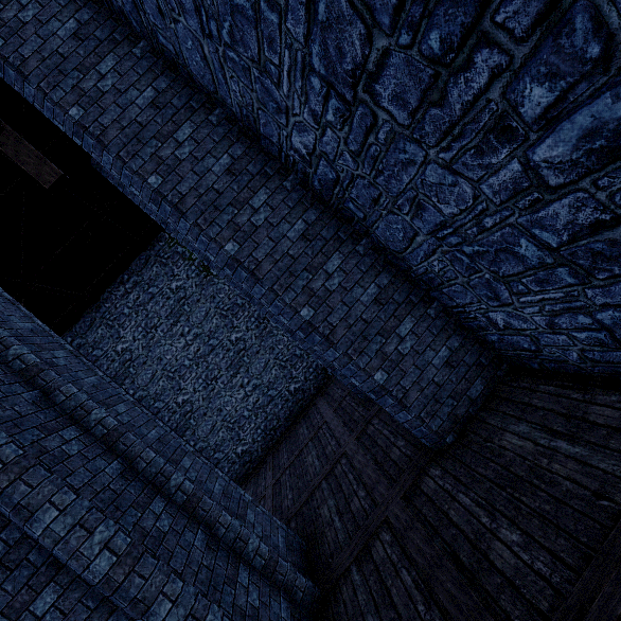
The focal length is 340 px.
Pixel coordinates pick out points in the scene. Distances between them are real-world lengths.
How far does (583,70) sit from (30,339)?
746 cm

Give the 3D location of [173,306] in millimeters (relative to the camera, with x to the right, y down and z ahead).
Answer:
(-6062, -147, 14844)

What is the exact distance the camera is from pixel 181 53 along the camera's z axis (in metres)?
4.69

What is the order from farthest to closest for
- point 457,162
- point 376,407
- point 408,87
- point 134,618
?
point 376,407 > point 134,618 > point 457,162 > point 408,87

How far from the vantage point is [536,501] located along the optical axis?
3522 millimetres

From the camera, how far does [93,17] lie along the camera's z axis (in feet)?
16.8

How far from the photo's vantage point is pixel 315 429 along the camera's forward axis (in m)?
11.3

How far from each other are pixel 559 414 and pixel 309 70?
4.67 m

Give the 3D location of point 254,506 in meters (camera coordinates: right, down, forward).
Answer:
(-1.08, 3.78, 6.45)

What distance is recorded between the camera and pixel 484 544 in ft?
11.9

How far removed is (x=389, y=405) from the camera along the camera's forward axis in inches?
210

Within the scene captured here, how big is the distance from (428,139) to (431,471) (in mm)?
4596

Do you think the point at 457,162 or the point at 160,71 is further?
the point at 160,71

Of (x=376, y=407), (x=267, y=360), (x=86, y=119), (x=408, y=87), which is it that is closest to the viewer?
(x=408, y=87)

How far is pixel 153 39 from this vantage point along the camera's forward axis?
4.96 metres

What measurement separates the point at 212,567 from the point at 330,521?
291 centimetres

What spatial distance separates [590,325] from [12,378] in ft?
22.6

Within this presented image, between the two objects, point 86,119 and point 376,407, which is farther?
point 376,407

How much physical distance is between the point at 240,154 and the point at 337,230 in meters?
1.89

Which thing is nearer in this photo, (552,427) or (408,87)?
(408,87)

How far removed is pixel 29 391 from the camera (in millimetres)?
4505

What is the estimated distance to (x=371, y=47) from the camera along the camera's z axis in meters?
2.58

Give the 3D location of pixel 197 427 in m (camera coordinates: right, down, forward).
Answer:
(-4.93, 5.12, 14.59)
